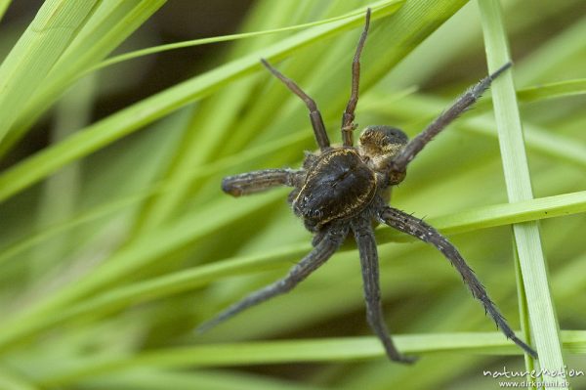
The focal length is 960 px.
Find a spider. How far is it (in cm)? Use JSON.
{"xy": [356, 200], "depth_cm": 11.2}
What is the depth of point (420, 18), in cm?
9.5
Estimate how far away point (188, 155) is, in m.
0.13
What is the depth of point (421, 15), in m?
0.10
